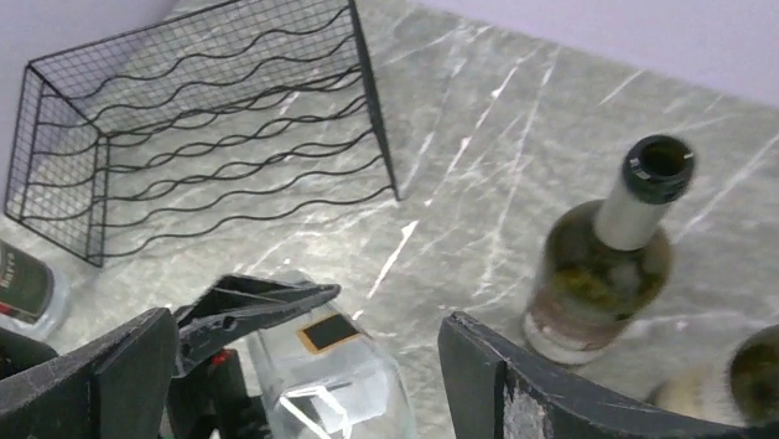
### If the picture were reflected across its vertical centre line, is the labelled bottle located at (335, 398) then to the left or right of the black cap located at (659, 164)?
right

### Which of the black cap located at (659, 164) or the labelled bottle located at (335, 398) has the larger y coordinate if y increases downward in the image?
the labelled bottle

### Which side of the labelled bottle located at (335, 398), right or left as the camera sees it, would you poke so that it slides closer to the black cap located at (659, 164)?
left

